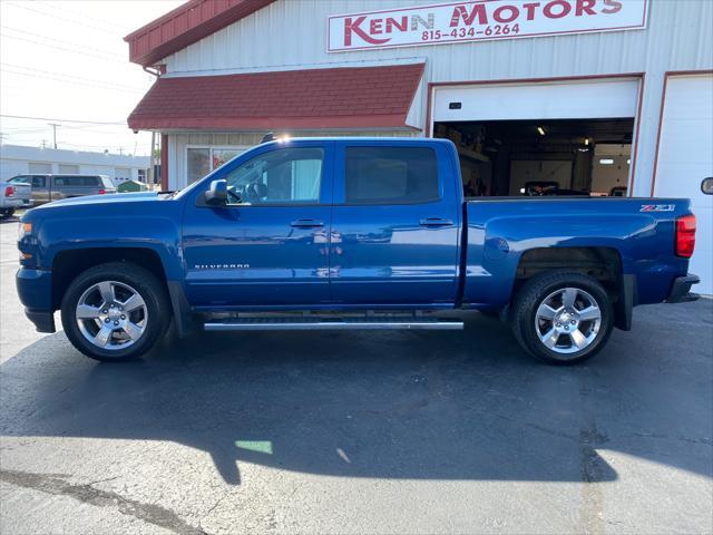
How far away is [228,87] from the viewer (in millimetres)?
11305

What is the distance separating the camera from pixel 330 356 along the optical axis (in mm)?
5305

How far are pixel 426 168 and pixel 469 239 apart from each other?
0.78 meters

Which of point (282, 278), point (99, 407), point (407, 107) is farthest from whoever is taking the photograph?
point (407, 107)

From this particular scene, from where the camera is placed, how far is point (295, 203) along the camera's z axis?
15.9 ft

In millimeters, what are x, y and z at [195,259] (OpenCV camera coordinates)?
(-1433, -74, 4789)

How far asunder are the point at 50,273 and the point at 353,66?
25.0 feet

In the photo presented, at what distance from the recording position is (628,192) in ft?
30.2

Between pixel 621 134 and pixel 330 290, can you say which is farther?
pixel 621 134

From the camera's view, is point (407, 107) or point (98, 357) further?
point (407, 107)

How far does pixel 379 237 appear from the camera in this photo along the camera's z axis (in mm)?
4820

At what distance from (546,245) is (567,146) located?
19.4 metres

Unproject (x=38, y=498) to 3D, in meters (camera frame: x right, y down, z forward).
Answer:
(-1.76, 1.28, 2.97)

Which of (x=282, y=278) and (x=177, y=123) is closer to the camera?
(x=282, y=278)

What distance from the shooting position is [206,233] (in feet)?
15.6

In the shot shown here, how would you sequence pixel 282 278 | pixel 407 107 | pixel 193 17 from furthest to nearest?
pixel 193 17
pixel 407 107
pixel 282 278

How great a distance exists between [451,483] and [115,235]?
11.4ft

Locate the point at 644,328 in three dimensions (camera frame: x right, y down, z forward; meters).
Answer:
(3.55, 0.75, 6.64)

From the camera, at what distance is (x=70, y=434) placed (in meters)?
3.71

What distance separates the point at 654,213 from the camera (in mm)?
4871

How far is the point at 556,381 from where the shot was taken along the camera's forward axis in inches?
186

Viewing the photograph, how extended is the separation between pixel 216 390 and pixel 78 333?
4.88 feet

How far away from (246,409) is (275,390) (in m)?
0.40
